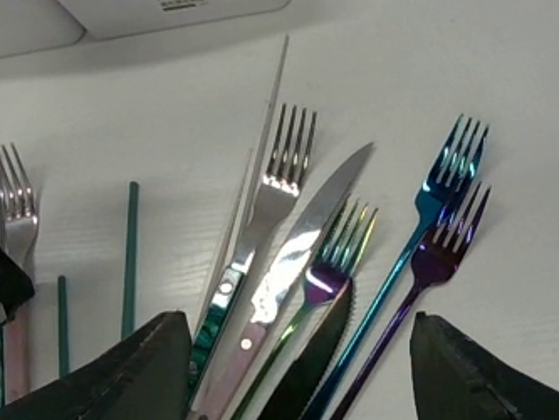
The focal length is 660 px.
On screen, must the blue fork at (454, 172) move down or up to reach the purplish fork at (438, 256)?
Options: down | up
down
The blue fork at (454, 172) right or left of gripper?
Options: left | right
right
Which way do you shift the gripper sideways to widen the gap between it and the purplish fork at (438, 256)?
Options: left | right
left
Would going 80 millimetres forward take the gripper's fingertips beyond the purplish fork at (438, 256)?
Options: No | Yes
No
